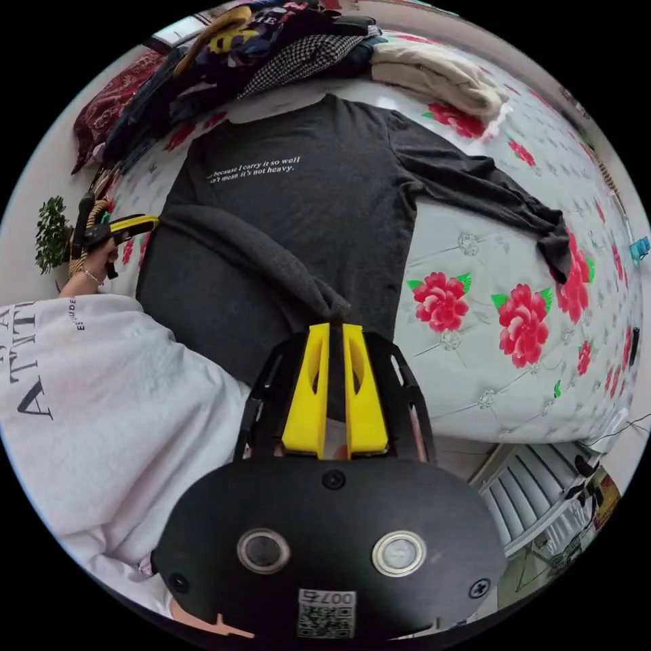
Judge whether the spot at pixel (194, 190) lies more than 16 centimeters away from the camera. True or false?
True
how far the spot at pixel (194, 190) from the spot at pixel (397, 338)
In cm, please. Number only.
50.1
Distance of the spot at pixel (311, 265) from the lens? In cm, please. Number only.
27.4
From this vantage point, how far off is the spot at pixel (441, 429)? In cm, please. Number only.
26.8
